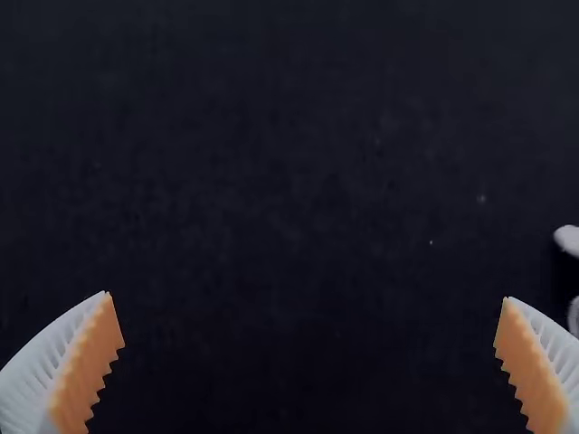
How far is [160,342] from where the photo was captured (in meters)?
0.181

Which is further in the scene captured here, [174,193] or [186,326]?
[174,193]

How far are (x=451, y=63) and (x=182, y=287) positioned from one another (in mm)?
184

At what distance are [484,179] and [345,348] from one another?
104 millimetres

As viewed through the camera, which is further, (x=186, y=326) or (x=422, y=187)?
(x=422, y=187)

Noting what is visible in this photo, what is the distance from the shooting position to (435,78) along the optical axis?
0.818 feet

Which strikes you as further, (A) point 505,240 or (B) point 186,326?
(A) point 505,240

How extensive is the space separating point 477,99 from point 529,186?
0.056 metres

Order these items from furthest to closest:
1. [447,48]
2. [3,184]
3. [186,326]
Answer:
1. [447,48]
2. [3,184]
3. [186,326]

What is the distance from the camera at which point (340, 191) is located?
0.215 meters

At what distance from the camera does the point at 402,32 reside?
264mm

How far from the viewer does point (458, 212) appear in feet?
0.702

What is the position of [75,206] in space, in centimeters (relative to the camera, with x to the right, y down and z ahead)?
(-10.7, -0.9, 20.3)

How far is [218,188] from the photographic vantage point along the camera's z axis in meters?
0.211

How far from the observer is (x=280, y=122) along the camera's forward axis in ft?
0.750

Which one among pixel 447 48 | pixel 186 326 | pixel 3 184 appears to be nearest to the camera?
pixel 186 326

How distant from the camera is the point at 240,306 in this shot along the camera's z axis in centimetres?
19.0

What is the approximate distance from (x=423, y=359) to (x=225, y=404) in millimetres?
78

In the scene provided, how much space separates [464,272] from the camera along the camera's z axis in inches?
7.93

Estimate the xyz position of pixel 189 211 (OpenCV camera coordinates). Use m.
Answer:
(-0.052, -0.006, 0.206)

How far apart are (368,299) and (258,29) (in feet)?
0.526

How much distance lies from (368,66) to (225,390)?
0.570ft

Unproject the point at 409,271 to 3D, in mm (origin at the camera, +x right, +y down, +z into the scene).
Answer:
(40, 19, 200)
